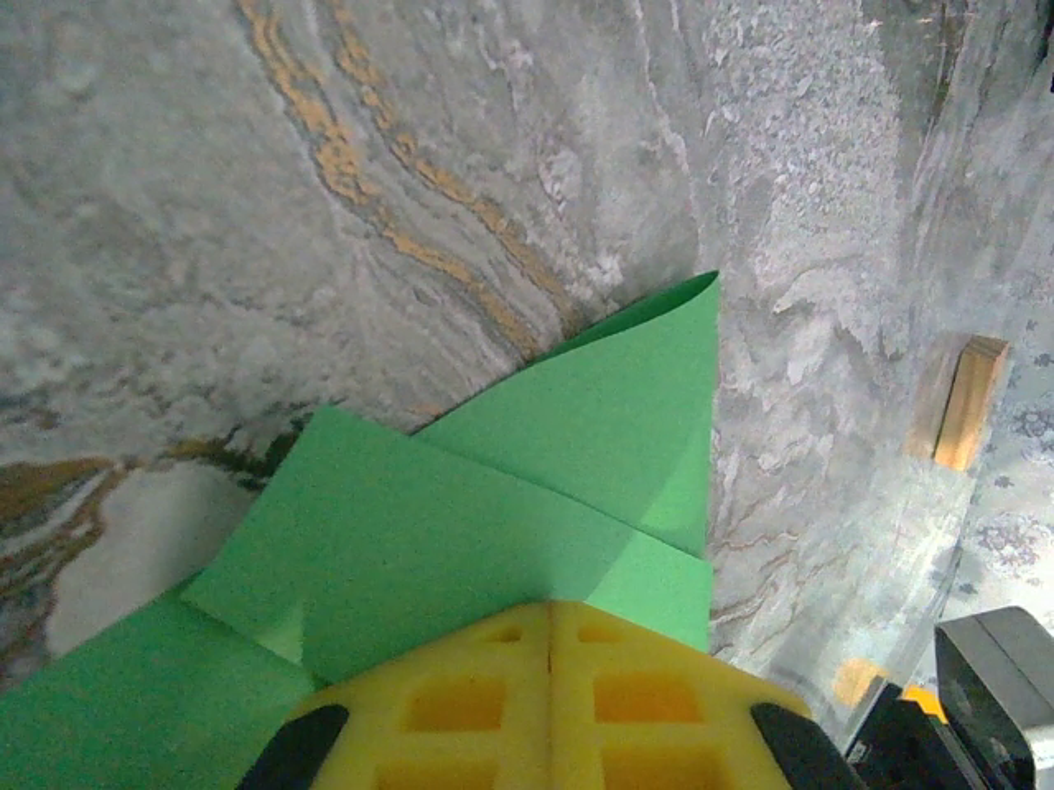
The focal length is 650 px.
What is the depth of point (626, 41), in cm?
7.4
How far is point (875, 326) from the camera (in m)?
0.182
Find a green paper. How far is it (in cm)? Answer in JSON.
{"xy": [170, 700], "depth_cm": 5.6}
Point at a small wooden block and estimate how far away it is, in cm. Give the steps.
Pixel: (982, 357)
Opposite edges: (949, 466), (988, 338)
Size in the image = √((988 − 949)² + (466 − 338)²) = 134 px
Physical size ≈ 6.5 cm
Depth = focal length × physical size / size in the image = 650 × 6.5 / 134 = 31.5 cm
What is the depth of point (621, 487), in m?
0.099
